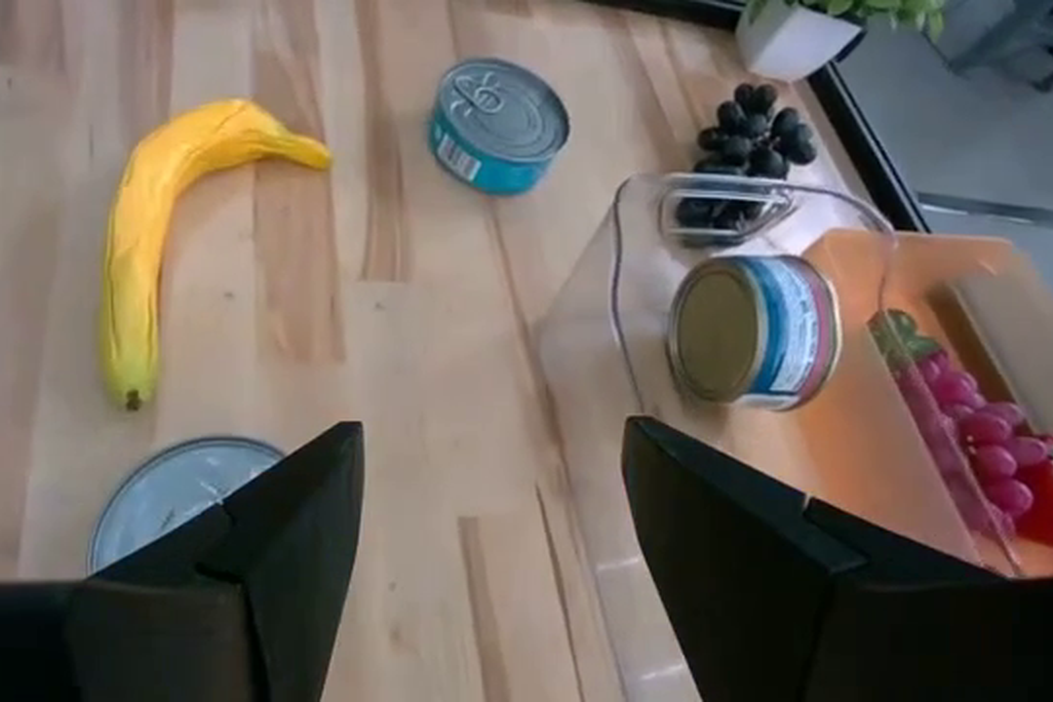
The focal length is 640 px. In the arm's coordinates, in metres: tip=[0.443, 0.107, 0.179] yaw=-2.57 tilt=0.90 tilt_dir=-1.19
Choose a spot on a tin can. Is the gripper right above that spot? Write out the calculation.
Tin can: pixel (201, 468)
Where the gripper would land: (369, 603)
Gap right in the picture ~ -0.072 m
Gap up in the picture ~ 0.042 m
Picture right, in the arm's axes = (cos(yaw), sin(yaw)) = (cos(-2.57), sin(-2.57)) = (-0.841, -0.541)
Picture up, in the arm's axes = (-sin(yaw), cos(yaw)) = (0.541, -0.841)
Move = gap right * picture right + gap up * picture up = -0.072 * (-0.841, -0.541) + 0.042 * (0.541, -0.841) = (0.083, 0.004) m
Goal = tip + move = (0.443, 0.107) + (0.083, 0.004) = (0.526, 0.111) m
Distance to move = sqrt(0.083**2 + 0.004**2) = 0.083 m
Lined up (within 0.02 m)? 0.083 >= 0.02, so no
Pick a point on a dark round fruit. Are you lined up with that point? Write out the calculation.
Dark round fruit: pixel (730, 116)
Where the gripper would land: (369, 603)
Gap right in the picture ~ 0.233 m
Gap up in the picture ~ 0.325 m
Picture right, in the arm's axes = (cos(yaw), sin(yaw)) = (cos(-2.57), sin(-2.57)) = (-0.841, -0.541)
Picture up, in the arm's axes = (-sin(yaw), cos(yaw)) = (0.541, -0.841)
Move = gap right * picture right + gap up * picture up = 0.233 * (-0.841, -0.541) + 0.325 * (0.541, -0.841) = (-0.020, -0.399) m
Goal = tip + move = (0.443, 0.107) + (-0.020, -0.399) = (0.423, -0.292) m
Distance to move = sqrt((-0.020)**2 + (-0.399)**2) = 0.400 m
Lined up (within 0.02 m)? 0.400 >= 0.02, so no
